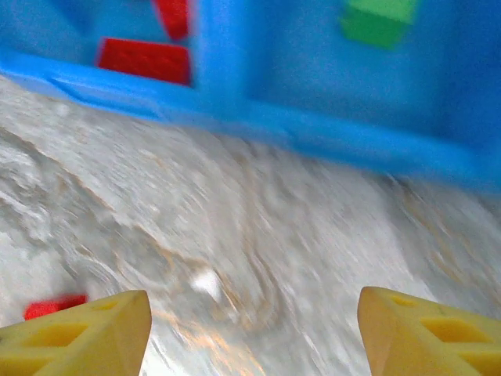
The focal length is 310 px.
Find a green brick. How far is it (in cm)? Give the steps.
Location: (376, 23)
Opposite edges: (340, 24), (412, 24)
Span in the image = 412 - 340 = 72 px
Actual span ≈ 4.9 cm
Distance = focal length · actual span / span in the image = 310 · 4.9 / 72 = 21.1 cm
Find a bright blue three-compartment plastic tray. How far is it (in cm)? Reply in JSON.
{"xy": [412, 110], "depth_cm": 22.0}
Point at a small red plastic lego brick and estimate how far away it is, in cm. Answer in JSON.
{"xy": [45, 307], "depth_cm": 18.8}
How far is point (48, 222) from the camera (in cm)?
22.8
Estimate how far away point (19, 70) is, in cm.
18.7
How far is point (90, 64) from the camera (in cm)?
24.3
